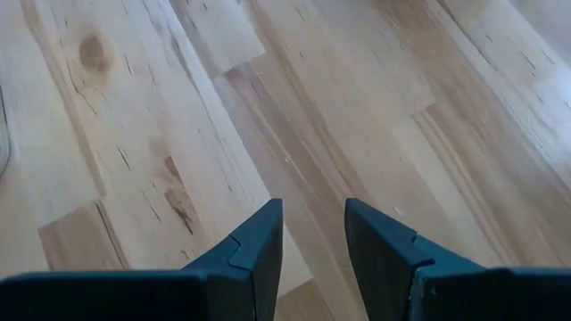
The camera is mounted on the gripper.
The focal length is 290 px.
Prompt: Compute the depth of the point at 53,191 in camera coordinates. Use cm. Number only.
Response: 17.9

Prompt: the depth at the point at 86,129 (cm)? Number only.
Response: 19.0

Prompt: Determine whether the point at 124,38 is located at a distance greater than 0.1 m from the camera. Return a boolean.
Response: True

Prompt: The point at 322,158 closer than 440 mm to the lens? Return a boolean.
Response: True

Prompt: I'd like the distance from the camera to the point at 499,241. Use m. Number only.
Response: 0.171

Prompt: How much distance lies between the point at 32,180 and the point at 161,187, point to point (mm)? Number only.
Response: 83

